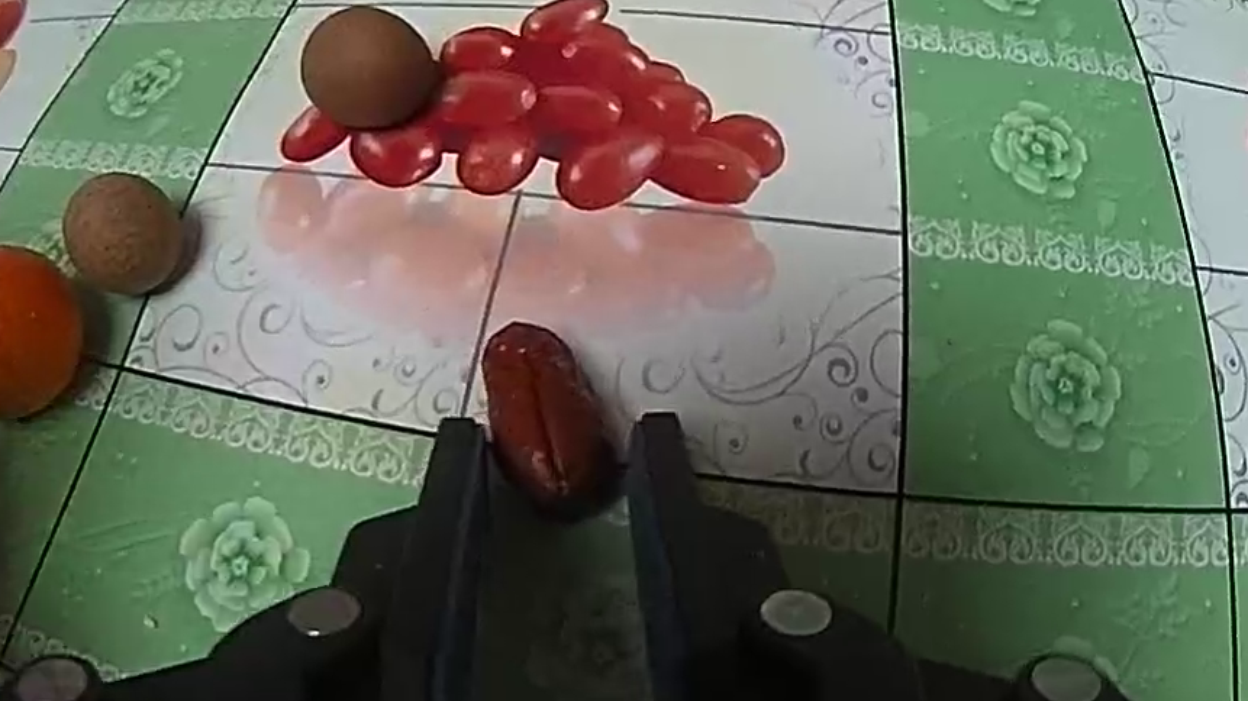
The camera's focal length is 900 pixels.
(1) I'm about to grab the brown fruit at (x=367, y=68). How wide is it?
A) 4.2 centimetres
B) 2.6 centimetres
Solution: B
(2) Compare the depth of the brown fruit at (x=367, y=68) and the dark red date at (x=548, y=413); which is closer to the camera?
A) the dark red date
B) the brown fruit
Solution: A
